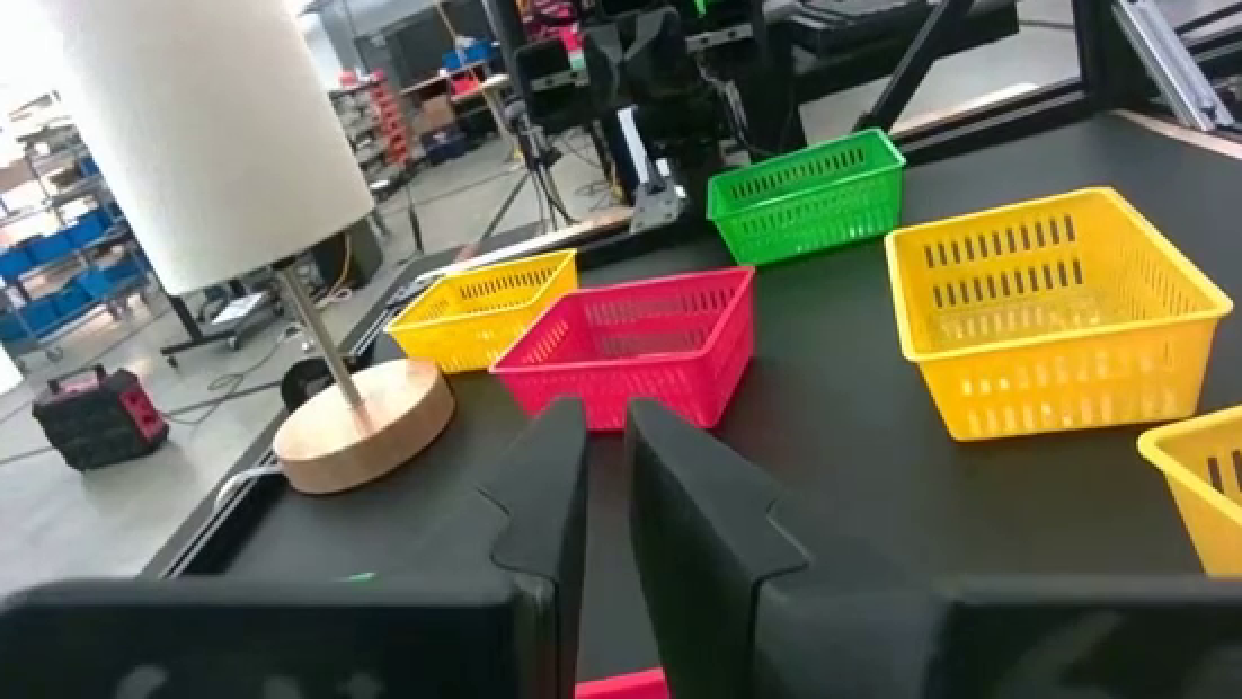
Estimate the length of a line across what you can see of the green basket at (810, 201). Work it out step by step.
True size ≈ 15.9 cm
Edge pixels: (717, 229), (900, 174)
Size in pixels = √((900 − 717)² + (229 − 174)²) = 191 px
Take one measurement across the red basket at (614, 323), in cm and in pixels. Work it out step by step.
True size ≈ 18.3 cm
Edge pixels: (505, 353), (748, 347)
Size in pixels = √((748 − 505)² + (353 − 347)²) = 243 px
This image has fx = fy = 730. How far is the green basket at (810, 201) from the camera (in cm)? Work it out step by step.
Distance = focal length × true size ÷ size in pixels = 730 × 15.9 ÷ 191 = 60.8 cm
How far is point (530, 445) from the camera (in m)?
0.086
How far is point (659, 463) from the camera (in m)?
0.083
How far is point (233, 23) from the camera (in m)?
0.460
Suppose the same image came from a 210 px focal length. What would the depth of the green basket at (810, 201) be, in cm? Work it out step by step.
Distance = focal length × true size ÷ size in pixels = 210 × 15.9 ÷ 191 = 17.5 cm
